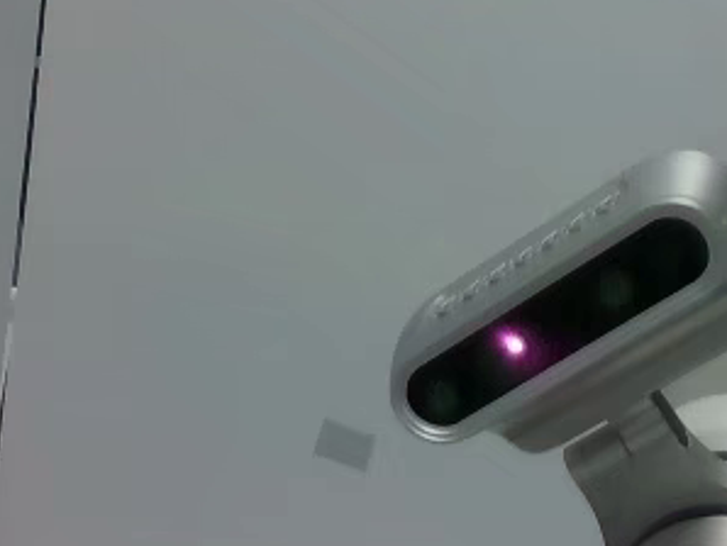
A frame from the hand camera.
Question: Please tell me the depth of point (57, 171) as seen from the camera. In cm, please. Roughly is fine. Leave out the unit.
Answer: 85

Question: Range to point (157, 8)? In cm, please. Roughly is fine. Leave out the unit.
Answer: 85

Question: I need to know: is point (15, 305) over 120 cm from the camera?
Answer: no

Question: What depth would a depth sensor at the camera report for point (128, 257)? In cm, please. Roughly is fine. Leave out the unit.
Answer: 84

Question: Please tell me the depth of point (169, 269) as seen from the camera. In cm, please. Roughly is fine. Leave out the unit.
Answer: 83

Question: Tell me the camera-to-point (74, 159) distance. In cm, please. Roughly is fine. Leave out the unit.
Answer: 85

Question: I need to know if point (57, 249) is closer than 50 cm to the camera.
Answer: no

